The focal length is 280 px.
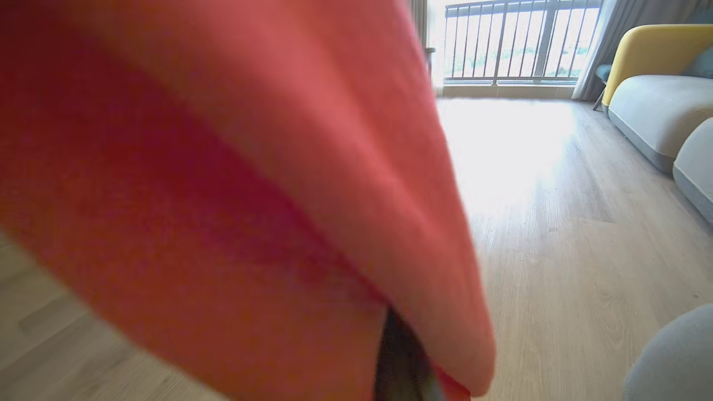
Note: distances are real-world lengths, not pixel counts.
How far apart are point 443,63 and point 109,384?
378.1 cm

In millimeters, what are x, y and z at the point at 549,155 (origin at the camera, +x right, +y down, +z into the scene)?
(1141, -266, 1597)

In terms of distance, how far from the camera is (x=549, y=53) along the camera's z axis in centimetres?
301.9

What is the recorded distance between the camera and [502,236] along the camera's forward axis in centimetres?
97.8

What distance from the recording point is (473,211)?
1128 millimetres

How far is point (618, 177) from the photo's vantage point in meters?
1.282

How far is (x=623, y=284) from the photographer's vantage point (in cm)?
74.8

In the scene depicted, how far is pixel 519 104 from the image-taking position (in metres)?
2.773

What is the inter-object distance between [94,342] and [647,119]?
2.529 meters

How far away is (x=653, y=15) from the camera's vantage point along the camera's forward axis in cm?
227.4

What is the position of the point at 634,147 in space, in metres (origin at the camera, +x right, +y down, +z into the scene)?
(1.682, -0.321, 1.599)

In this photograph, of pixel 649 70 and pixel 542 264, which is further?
pixel 649 70

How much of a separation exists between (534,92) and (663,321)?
3056 mm

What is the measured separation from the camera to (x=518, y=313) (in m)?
0.701

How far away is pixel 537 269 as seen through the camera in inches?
32.53

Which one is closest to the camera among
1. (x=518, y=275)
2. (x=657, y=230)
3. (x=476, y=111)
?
(x=518, y=275)

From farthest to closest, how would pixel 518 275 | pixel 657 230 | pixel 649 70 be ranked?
1. pixel 649 70
2. pixel 657 230
3. pixel 518 275

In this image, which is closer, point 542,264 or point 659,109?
point 542,264

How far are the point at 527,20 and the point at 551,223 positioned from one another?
3.048 m

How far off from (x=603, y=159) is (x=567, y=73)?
220.8 centimetres

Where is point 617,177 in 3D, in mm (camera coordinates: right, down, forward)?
(1268, -111, 1293)

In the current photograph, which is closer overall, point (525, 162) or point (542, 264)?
point (542, 264)

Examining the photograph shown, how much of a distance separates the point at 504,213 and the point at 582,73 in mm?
2728
